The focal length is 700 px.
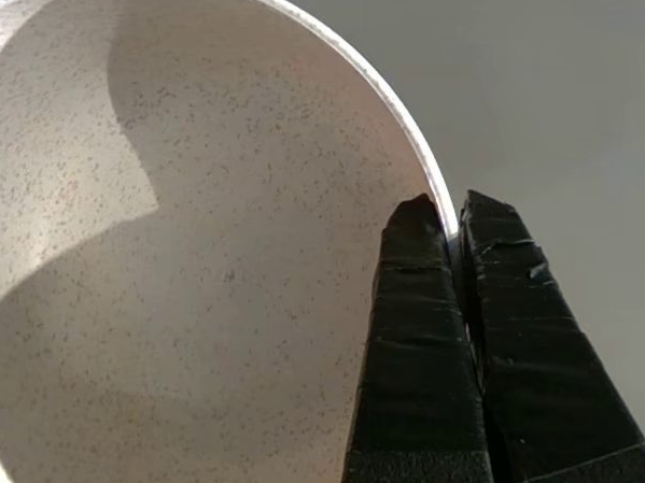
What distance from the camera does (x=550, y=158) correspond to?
254 mm

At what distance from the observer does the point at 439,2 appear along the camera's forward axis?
0.25 m

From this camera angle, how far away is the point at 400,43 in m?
0.26

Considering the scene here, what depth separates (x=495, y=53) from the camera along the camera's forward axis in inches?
9.82

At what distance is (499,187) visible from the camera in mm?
265

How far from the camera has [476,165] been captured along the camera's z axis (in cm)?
26.6

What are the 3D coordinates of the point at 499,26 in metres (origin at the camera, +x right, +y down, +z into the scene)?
(0.063, -0.077, 0.246)

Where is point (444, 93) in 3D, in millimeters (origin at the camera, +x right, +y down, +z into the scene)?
(46, -56, 262)

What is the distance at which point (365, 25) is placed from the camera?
0.868ft

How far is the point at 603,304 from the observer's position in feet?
0.86

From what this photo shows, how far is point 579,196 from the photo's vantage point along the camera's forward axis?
0.25m
